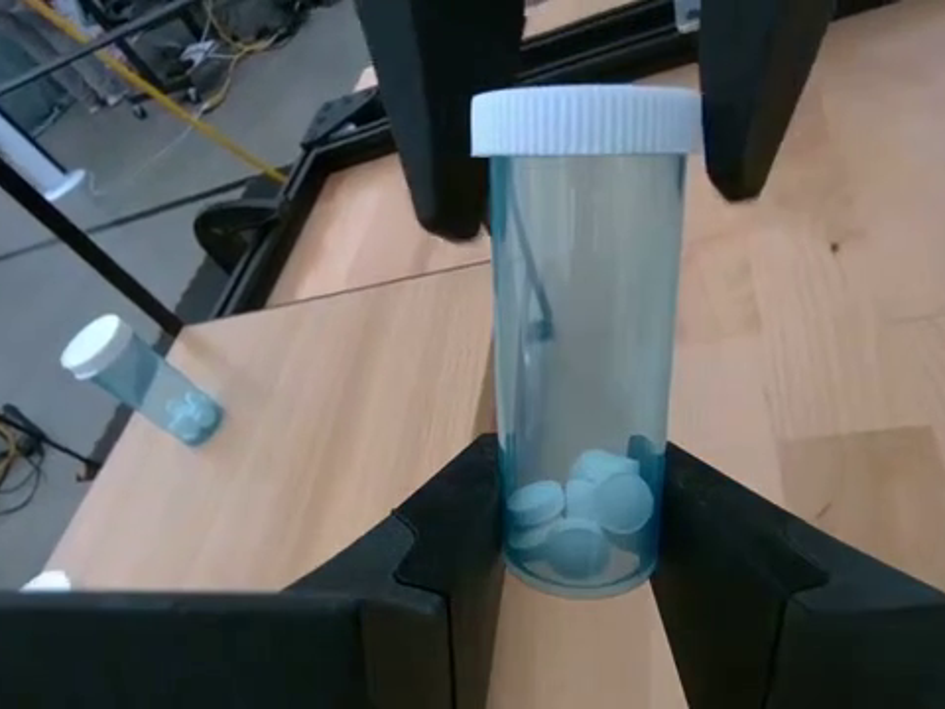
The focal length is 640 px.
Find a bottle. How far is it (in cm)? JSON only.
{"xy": [109, 357], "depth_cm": 24.2}
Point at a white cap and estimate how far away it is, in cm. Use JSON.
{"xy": [613, 119], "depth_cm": 6.8}
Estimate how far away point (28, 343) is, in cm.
256.4
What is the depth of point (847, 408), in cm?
22.4
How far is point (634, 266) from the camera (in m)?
0.074
